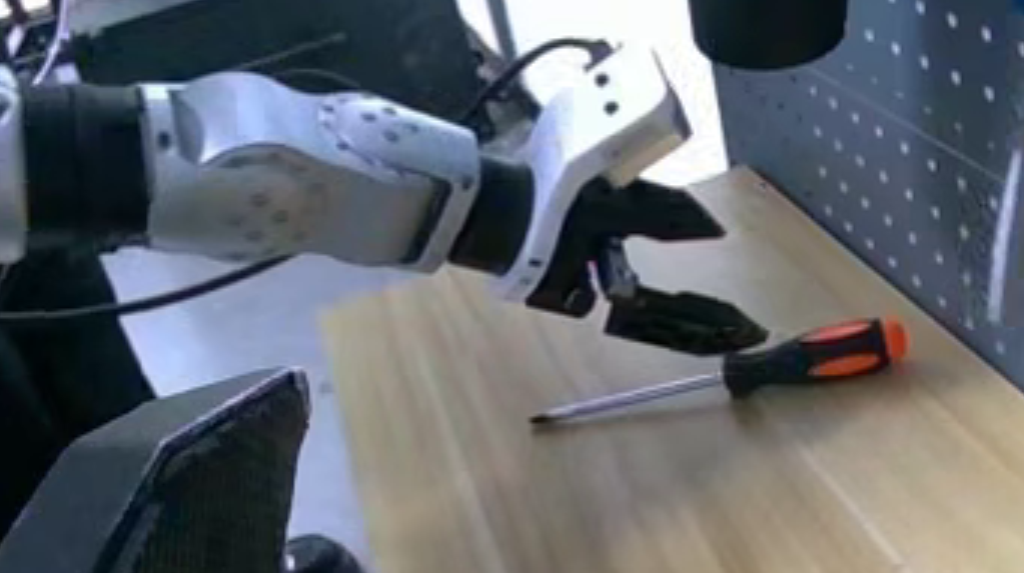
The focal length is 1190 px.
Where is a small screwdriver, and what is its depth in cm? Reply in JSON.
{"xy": [857, 349], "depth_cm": 54.6}
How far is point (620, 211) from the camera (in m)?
0.481
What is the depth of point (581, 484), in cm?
53.4
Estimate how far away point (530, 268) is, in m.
0.482
